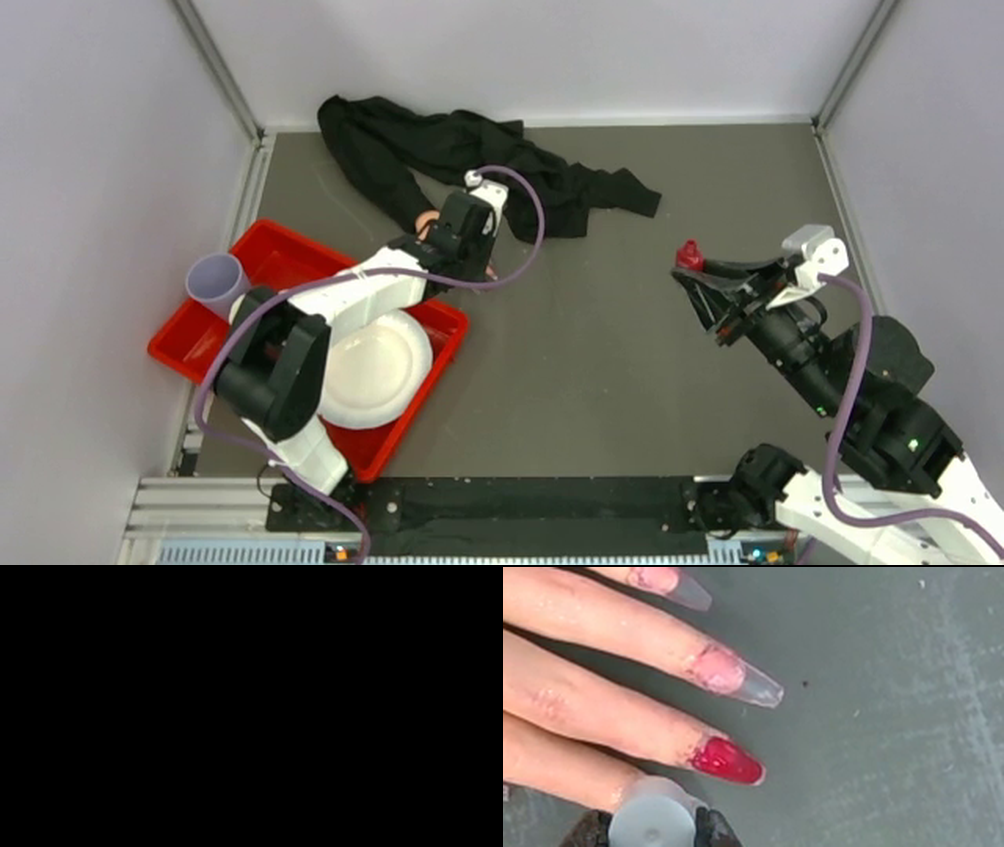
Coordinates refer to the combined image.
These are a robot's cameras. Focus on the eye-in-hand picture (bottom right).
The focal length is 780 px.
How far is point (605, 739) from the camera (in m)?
0.192
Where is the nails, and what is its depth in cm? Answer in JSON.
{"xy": [722, 760], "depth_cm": 20.0}
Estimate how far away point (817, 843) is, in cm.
21.2
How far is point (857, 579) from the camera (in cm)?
20.1
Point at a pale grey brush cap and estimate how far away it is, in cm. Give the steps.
Pixel: (653, 822)
Edges: (612, 822), (692, 837)
Apparent span = √((692 - 612)² + (837 - 822)²) = 81 px
True span ≈ 1.3 cm
Depth = focal length · true span / apparent span = 780 · 1.3 / 81 = 12.5 cm
